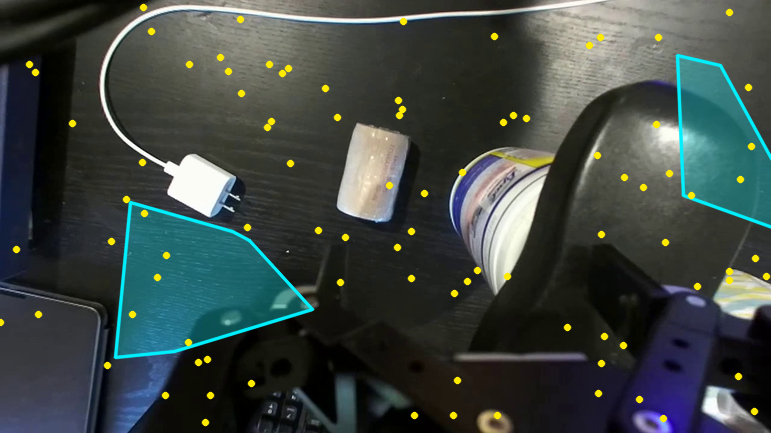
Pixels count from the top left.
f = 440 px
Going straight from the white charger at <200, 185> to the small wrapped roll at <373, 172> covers 15.8 centimeters.
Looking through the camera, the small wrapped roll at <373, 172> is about 37.2 centimeters away.
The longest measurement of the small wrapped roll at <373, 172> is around 7.7 centimeters.
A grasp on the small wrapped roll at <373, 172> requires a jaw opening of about 4.9 centimeters.
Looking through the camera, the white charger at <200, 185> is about 39.7 centimeters away.
